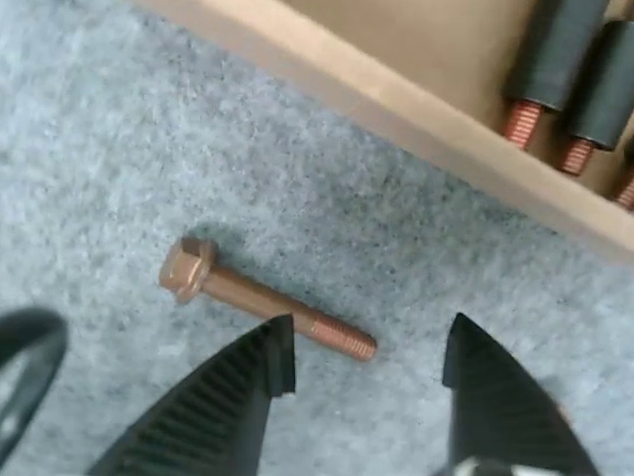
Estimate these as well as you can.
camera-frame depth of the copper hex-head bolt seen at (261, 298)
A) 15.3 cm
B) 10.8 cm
A)
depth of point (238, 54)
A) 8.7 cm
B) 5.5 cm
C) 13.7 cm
C)
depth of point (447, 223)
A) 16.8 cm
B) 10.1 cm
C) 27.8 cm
A)
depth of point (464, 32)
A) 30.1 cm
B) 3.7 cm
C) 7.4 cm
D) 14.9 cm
D)
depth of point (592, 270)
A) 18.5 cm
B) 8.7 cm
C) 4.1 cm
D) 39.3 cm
A)
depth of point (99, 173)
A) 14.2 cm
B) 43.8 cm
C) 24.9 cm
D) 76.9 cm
A)
